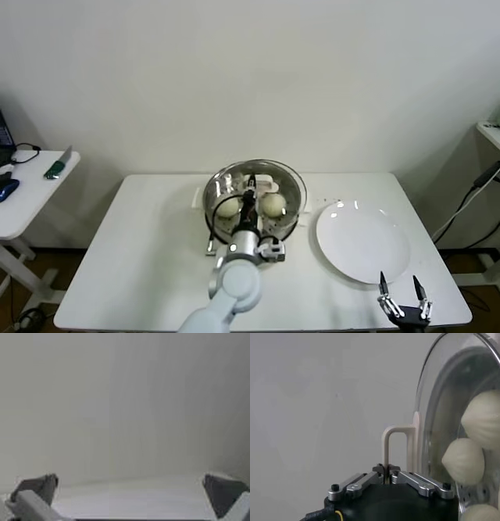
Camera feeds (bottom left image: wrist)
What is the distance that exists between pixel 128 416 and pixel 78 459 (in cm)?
12.6

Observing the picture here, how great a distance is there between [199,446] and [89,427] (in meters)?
0.228

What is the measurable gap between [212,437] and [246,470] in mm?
105

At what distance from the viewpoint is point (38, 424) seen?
730 millimetres

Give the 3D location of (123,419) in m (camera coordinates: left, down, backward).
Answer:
(0.003, -0.016, -0.760)

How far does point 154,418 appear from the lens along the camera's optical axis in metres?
0.772

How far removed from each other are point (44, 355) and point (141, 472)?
0.968ft

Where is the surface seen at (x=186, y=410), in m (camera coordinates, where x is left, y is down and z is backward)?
(-0.123, -0.033, -0.784)

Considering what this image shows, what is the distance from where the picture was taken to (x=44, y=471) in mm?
741

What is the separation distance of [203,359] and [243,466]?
237 millimetres

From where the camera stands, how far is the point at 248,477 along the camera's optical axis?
82.9 cm

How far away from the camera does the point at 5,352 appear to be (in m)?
0.704

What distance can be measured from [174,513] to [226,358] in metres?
0.363

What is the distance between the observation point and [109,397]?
2.461 ft

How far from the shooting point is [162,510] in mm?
593

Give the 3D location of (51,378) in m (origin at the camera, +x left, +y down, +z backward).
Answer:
(0.139, -0.091, -0.724)

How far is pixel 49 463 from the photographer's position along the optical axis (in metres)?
0.741

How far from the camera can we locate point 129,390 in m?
0.756
